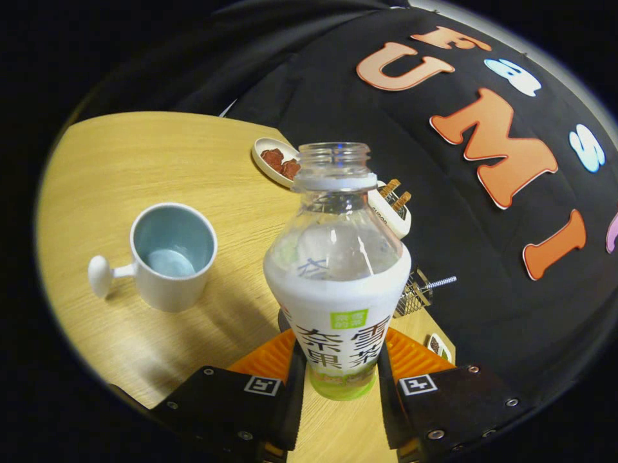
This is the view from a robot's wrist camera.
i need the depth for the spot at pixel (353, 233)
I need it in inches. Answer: That's 2.8 in.
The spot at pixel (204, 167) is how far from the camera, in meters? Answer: The spot at pixel (204, 167) sits about 0.380 m away.
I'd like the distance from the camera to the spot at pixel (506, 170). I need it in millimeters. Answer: 350 mm from the camera.
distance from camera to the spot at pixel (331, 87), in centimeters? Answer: It's 56.8 cm away.
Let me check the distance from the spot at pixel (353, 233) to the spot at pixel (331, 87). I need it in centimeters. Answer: Close to 76.5 cm.
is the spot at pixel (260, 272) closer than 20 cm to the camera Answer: No
